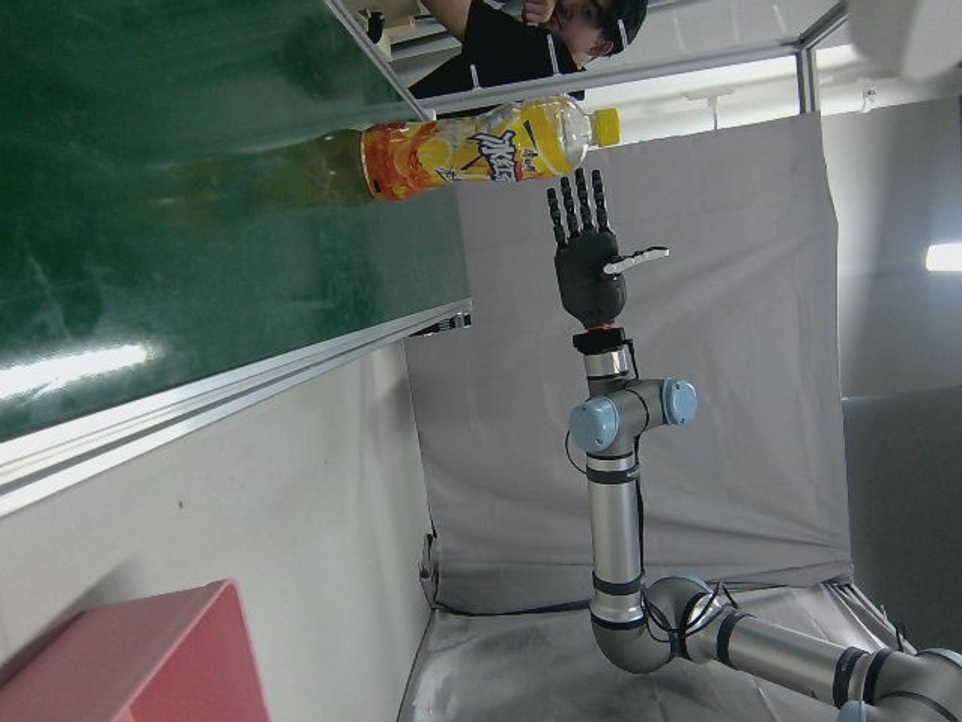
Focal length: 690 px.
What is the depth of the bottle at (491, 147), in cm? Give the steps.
True size ≈ 5.5 cm
Endpoints: (486, 113), (496, 180)
Size in the image = √((496 - 486)² + (180 - 113)²) = 68 px
Depth = focal length × true size / size in the image = 690 × 5.5 / 68 = 55.8 cm
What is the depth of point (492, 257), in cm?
149.0
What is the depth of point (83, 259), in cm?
21.4
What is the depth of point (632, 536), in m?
1.076
